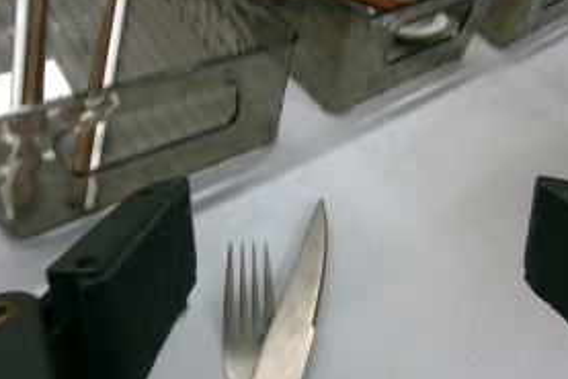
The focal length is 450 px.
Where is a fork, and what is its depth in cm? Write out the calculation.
Location: (245, 318)
Edges: (224, 317), (269, 317)
Span in the image = 269 − 224 = 45 px
Actual span ≈ 2.1 cm
Distance = focal length × actual span ÷ span in the image = 450 × 2.1 ÷ 45 = 21.0 cm
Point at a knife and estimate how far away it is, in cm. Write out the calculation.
Location: (279, 371)
Edges: (279, 307), (314, 318)
Span in the image = √((314 − 279)² + (318 − 307)²) = 37 px
Actual span ≈ 1.7 cm
Distance = focal length × actual span ÷ span in the image = 450 × 1.7 ÷ 37 = 20.7 cm
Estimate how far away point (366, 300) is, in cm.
22.2
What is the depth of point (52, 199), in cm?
19.7
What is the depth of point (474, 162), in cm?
29.6
